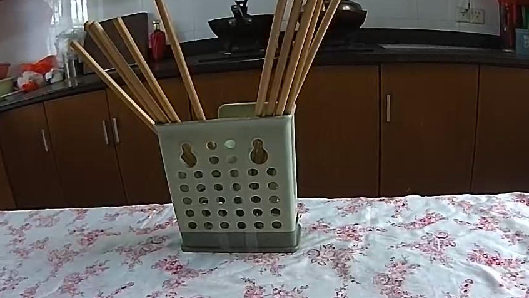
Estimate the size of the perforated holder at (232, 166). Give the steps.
Real size: about 15.3 cm
Edge pixels: (224, 105), (232, 251)
Apparent size = sqrt((232 - 224)^2 + (251 - 105)^2) = 146 px
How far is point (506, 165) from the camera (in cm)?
154.5
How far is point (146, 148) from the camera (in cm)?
151.6
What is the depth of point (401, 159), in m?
1.545
